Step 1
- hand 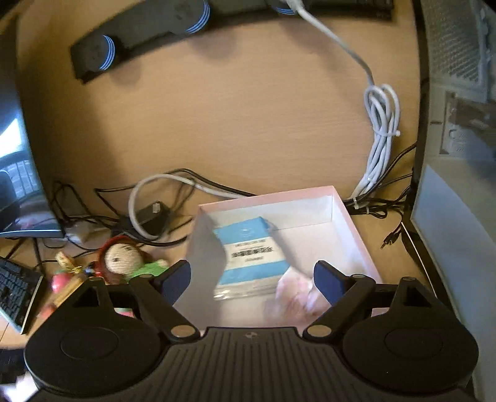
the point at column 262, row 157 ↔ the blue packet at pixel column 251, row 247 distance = 13.5cm
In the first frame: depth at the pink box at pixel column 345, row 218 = 24.9cm
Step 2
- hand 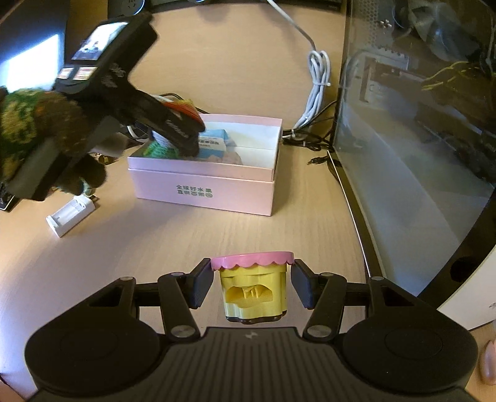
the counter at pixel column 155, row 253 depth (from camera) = 23.1cm
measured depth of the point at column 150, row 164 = 26.2cm
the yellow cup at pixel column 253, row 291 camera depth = 12.0cm
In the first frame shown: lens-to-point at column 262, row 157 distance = 32.5cm
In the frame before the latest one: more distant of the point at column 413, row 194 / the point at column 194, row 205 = the point at column 194, row 205
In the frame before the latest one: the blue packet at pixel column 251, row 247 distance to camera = 26.3cm
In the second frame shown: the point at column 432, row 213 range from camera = 12.6cm
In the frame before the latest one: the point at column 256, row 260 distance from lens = 25.0cm
